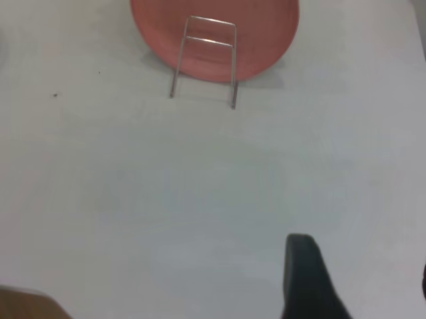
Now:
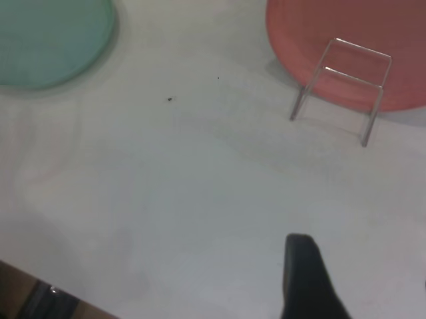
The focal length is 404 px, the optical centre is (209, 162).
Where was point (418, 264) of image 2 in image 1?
[291, 188]
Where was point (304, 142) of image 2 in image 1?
[185, 113]
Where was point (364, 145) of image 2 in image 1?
[233, 107]
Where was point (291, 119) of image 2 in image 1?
[171, 96]
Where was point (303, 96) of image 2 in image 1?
[177, 78]
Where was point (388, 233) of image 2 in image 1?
[264, 170]
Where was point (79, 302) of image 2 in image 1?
out of view
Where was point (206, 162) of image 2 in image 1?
[101, 142]
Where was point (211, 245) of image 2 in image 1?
[118, 209]
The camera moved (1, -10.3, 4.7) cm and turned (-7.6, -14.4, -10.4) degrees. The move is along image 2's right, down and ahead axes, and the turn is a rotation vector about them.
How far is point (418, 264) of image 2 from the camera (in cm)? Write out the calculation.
Same point in image 1: (291, 188)
Lens distortion: small
Without the rotation = (291, 188) rotated by (7.6, 14.4, 10.4) degrees = (402, 160)
Parallax in y = 160 - 264 = -104 px
Pixels from centre = 160 - 162 = -2 px
Depth = (focal length * move down - pixels from centre * move ahead) / parallax = (404 * (-10.3) - (-2) * 4.7) / (-104) = (-4161.2 - (-9.4)) / (-104) = -4151.8 / (-104) = 39.9 cm
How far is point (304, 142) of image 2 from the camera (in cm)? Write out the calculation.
Same point in image 1: (185, 113)
Lens distortion: small
Without the rotation = (185, 113) rotated by (7.6, 14.4, 10.4) degrees = (303, 62)
Parallax in y = 62 - 142 = -80 px
Pixels from centre = 62 - 162 = -100 px
Depth = (focal length * move down - pixels from centre * move ahead) / parallax = (404 * (-10.3) - (-100) * 4.7) / (-80) = (-4161.2 - (-470)) / (-80) = -3691.2 / (-80) = 46.1 cm
